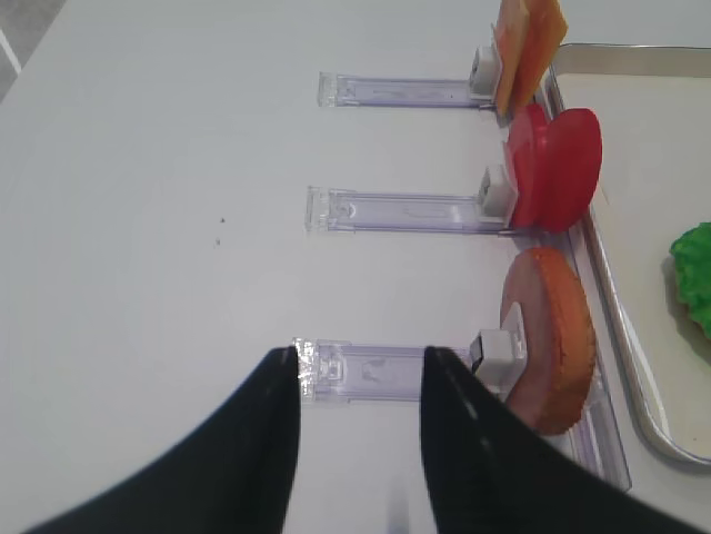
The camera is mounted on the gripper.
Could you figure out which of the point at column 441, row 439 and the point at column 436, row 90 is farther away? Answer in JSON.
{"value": "point at column 436, row 90"}
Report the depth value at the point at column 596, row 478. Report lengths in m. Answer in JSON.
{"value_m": 0.071}
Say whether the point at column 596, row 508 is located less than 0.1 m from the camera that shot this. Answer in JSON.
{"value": true}
